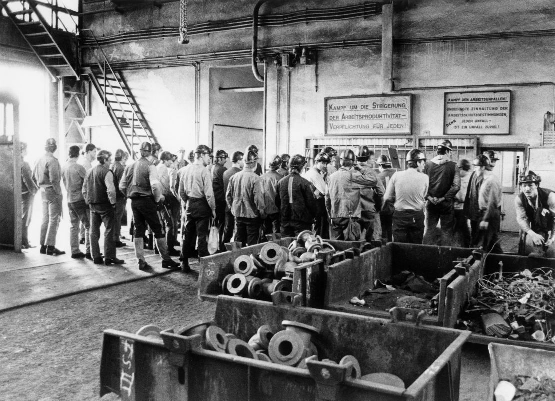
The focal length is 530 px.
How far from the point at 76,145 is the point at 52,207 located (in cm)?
121

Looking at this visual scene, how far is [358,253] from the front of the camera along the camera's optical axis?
19.2 ft

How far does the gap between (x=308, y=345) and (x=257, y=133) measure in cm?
1444

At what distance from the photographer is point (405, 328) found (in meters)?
3.22

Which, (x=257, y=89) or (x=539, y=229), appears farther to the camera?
(x=257, y=89)

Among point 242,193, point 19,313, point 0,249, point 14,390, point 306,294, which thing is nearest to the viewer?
point 14,390

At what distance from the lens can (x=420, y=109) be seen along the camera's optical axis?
1205cm

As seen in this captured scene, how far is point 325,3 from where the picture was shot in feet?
41.9

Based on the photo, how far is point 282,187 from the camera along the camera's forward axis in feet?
27.7

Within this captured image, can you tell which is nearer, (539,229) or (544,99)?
(539,229)

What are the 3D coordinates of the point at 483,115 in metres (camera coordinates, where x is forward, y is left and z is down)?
(11.46, -4.44, -1.82)

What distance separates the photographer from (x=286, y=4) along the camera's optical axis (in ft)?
43.4

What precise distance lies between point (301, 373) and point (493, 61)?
10589 mm

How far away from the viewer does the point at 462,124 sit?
38.2ft

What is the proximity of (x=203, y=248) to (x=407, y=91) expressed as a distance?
6.11m

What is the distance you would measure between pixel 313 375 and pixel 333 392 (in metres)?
0.11

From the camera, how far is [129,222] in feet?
44.1

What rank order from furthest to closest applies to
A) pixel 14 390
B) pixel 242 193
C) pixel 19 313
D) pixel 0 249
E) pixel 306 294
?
pixel 0 249 → pixel 242 193 → pixel 19 313 → pixel 306 294 → pixel 14 390

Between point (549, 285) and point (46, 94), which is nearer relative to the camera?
point (549, 285)

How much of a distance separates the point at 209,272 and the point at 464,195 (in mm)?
5409

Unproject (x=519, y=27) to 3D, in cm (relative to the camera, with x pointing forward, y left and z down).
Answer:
(1101, -500, -356)

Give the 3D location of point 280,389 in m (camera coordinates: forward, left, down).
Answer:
(2.53, -0.01, 0.90)

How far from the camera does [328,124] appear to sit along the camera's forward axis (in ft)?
42.8
